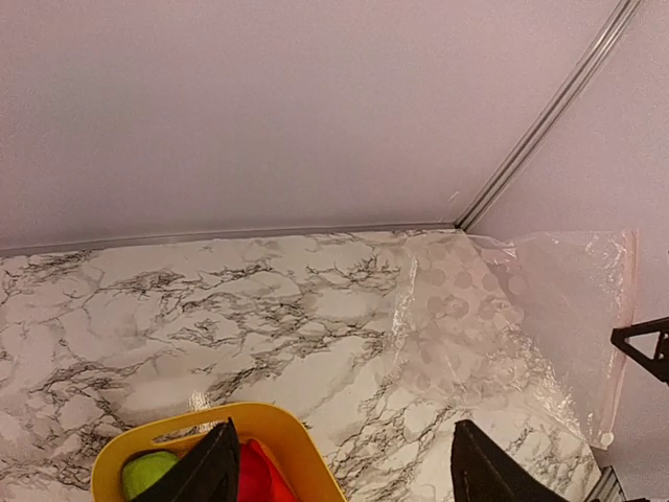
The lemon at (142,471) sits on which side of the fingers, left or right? left
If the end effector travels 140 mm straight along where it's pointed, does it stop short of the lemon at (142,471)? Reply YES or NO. NO
